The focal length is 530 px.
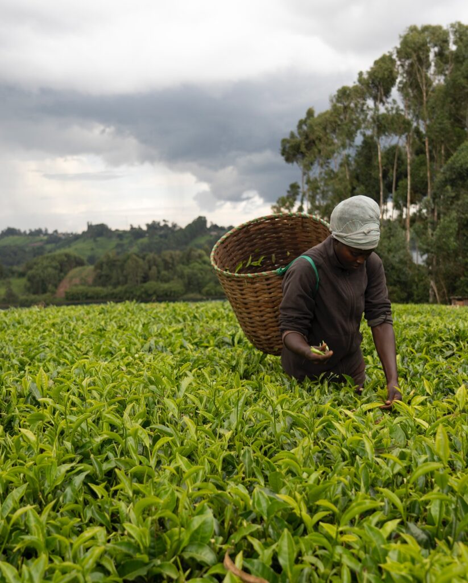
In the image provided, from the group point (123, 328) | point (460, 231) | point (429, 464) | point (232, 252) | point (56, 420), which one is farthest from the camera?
point (460, 231)

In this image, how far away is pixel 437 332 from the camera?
5.25 metres

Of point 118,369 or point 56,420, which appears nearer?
point 56,420

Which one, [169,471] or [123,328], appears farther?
[123,328]

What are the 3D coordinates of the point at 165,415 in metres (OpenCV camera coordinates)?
(-0.32, 0.58, 2.50)

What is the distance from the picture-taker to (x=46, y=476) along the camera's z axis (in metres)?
1.90

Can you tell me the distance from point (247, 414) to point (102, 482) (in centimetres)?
74

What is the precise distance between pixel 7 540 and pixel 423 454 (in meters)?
1.50

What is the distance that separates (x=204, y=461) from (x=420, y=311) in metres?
7.61

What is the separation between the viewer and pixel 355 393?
3307 mm

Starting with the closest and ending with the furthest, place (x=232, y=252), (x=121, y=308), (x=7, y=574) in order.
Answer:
(x=7, y=574) → (x=232, y=252) → (x=121, y=308)

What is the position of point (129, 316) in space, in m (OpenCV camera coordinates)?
(-1.42, 0.34, 7.21)

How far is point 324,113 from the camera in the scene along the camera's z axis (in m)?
45.9

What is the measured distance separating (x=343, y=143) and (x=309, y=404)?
41.6 metres

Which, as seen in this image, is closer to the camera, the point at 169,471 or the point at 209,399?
the point at 169,471

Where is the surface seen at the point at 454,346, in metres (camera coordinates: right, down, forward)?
(1.96, 0.49, 4.73)

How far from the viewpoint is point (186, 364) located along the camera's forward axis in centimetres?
354

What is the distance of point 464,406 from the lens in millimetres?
2711

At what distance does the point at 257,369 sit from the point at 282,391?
3.35ft

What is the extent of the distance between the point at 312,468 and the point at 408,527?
0.37 m

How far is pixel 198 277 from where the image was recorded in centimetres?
7956

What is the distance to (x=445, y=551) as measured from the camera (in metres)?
1.55

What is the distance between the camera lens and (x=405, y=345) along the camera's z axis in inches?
190
